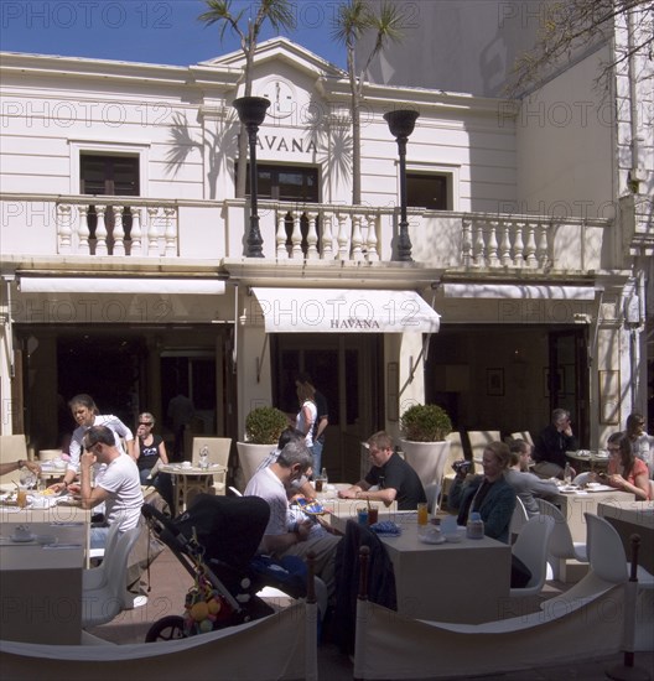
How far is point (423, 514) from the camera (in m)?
6.105
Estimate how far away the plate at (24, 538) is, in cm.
545.7
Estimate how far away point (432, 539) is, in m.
5.508
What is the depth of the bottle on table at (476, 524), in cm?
566.4
